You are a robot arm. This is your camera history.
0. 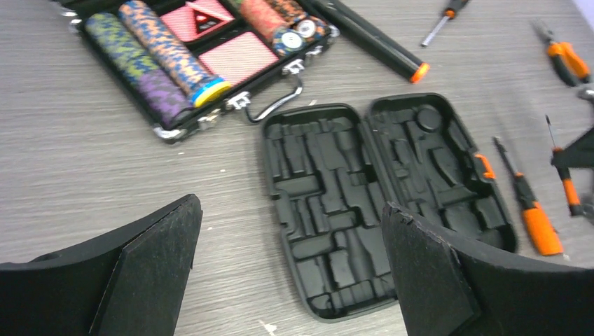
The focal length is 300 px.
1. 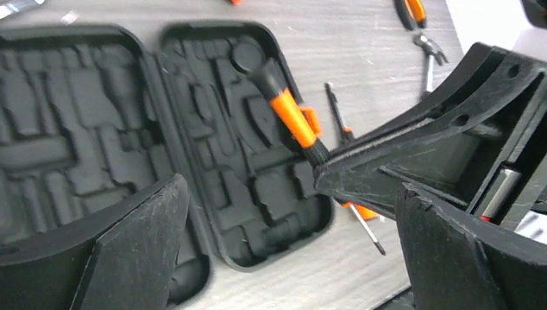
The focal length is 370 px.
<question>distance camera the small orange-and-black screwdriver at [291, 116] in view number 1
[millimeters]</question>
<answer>About 189 mm from the camera.</answer>
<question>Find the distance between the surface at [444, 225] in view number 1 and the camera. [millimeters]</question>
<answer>It's roughly 98 mm from the lens.</answer>
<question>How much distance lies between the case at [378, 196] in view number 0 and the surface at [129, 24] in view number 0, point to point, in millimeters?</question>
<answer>I'd say 388 mm.</answer>
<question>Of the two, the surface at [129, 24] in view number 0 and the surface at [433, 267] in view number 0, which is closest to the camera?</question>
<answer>That's the surface at [433, 267] in view number 0.</answer>
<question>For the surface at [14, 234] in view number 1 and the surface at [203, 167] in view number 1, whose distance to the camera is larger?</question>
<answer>The surface at [203, 167] in view number 1.</answer>
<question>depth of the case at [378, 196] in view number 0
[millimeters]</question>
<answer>The depth is 377 mm.</answer>
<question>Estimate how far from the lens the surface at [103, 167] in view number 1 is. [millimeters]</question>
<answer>Estimated at 318 mm.</answer>
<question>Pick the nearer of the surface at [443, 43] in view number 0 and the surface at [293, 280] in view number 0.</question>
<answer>The surface at [293, 280] in view number 0 is the nearer one.</answer>
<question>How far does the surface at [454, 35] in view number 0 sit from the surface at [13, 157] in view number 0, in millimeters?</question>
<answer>692 mm or so.</answer>
